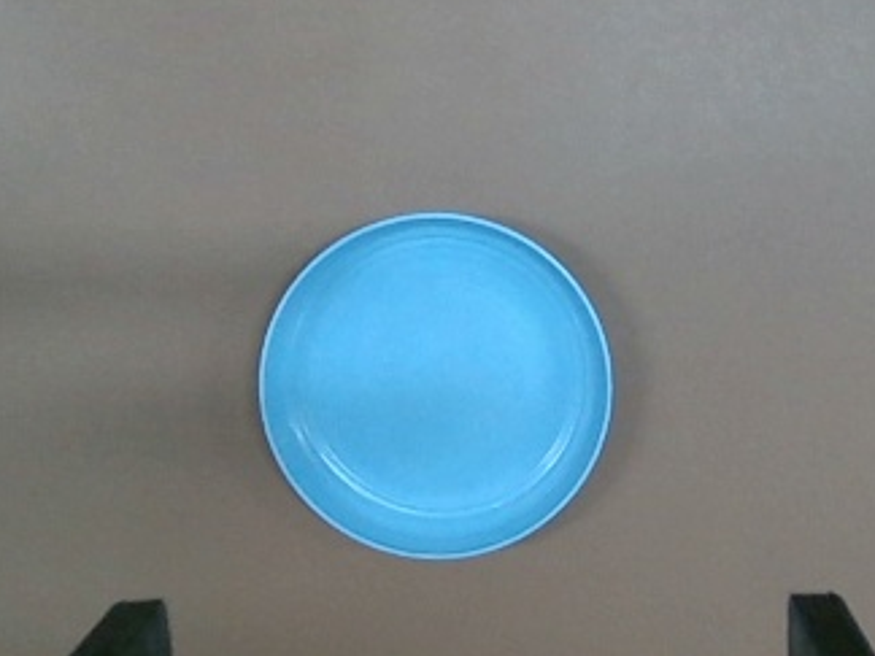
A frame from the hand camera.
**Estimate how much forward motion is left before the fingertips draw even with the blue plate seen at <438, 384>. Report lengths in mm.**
approx. 433 mm

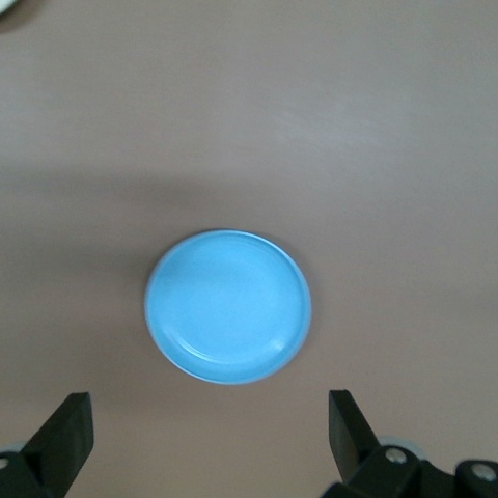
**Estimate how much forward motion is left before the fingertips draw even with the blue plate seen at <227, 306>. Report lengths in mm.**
approx. 337 mm

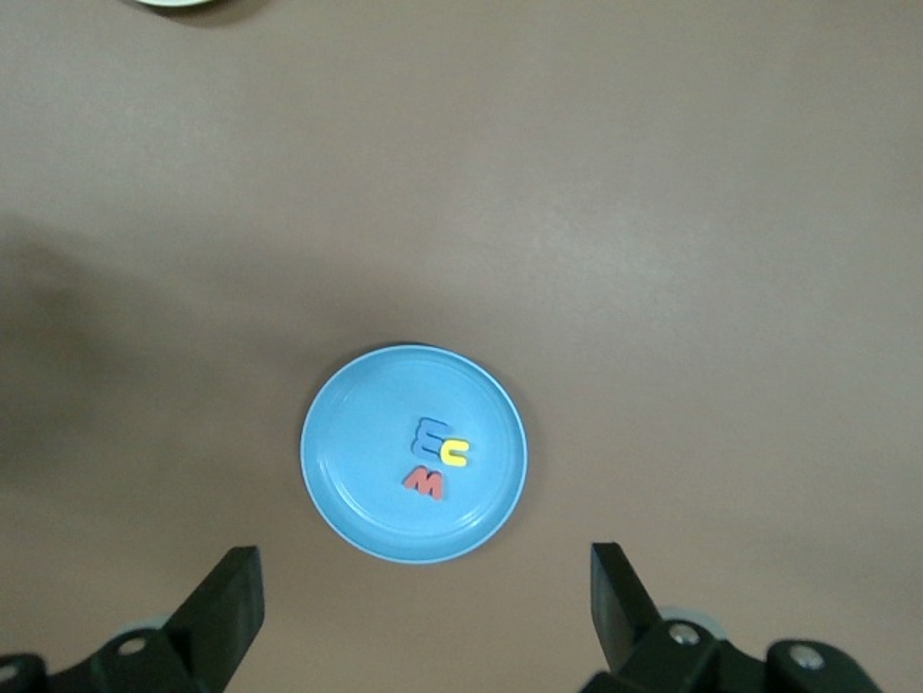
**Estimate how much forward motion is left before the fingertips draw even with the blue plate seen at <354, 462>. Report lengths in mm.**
approx. 334 mm

